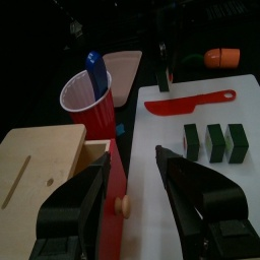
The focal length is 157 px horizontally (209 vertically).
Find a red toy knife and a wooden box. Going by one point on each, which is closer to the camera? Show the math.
Red toy knife: at (188, 102), depth ≈ 33.9 cm
Wooden box: at (40, 168), depth ≈ 20.1 cm
Compare the depths: 20.1 < 33.9
Closer to the camera: wooden box
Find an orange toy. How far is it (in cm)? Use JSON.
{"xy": [220, 56], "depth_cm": 35.9}
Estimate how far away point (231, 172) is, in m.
0.240
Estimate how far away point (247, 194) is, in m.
0.218
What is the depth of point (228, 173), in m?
0.241
